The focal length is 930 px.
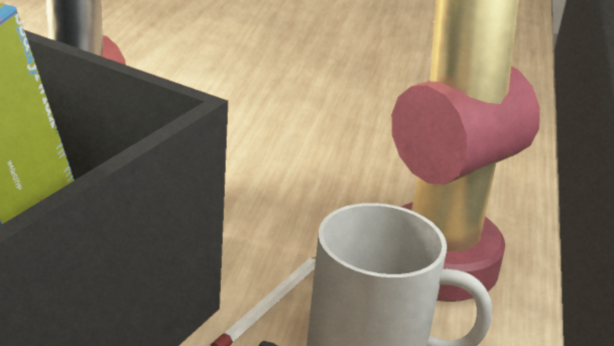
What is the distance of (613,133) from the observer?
3.532 ft

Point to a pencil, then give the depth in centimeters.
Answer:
[261, 308], 67.1 centimeters

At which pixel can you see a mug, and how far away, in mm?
(381, 311), 581 mm

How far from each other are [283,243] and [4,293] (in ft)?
1.067

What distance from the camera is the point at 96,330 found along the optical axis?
1.786 feet

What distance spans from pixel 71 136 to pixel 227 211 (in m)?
0.170

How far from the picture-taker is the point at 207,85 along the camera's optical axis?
0.995m

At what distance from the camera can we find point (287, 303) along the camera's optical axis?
0.693 m

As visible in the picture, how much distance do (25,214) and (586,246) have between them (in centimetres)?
81.0

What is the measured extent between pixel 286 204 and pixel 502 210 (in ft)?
0.625

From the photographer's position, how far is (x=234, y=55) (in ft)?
3.493

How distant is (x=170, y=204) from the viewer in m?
0.572

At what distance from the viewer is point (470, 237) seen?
2.313ft

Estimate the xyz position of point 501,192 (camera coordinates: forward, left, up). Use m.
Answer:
(0.854, -0.176, -0.017)

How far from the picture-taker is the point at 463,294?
70.4cm

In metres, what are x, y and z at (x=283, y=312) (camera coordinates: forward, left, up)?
(0.683, 0.017, -0.102)
